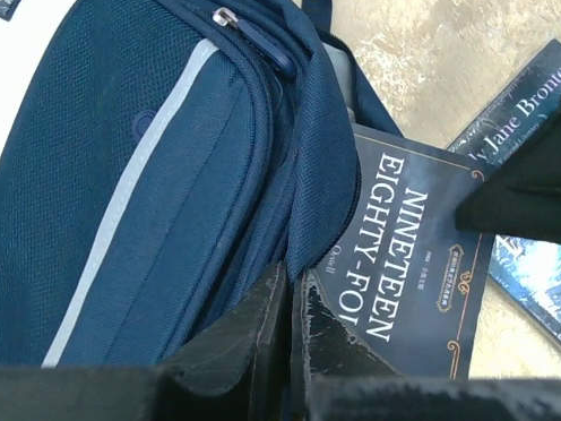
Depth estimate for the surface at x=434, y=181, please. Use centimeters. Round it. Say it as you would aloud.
twenty-eight centimetres
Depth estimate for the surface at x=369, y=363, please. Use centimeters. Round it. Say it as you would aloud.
eight centimetres
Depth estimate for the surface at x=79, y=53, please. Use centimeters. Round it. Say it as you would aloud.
twenty-four centimetres
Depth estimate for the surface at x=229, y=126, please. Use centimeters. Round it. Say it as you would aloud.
twenty-one centimetres
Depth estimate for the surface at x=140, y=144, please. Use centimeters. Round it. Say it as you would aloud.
twenty-two centimetres
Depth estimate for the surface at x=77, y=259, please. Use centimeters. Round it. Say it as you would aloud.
twenty-three centimetres
